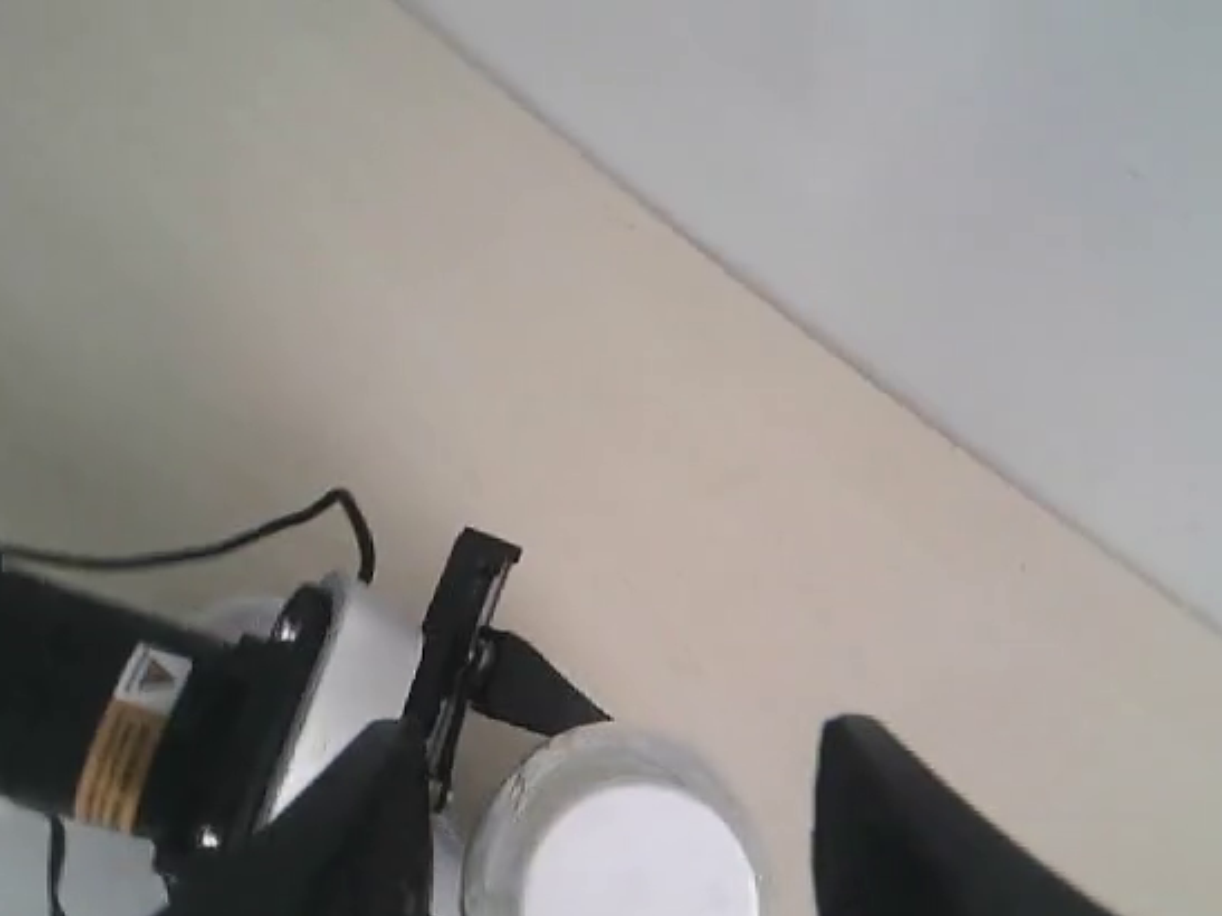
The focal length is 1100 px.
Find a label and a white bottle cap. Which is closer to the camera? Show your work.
Label: pixel (153, 680), depth ~ 28.1 cm
White bottle cap: pixel (640, 883), depth ~ 16.2 cm
Comparison: 16.2 < 28.1
Closer to the camera: white bottle cap
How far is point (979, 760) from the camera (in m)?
0.41
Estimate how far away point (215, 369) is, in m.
0.47
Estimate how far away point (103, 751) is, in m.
0.28
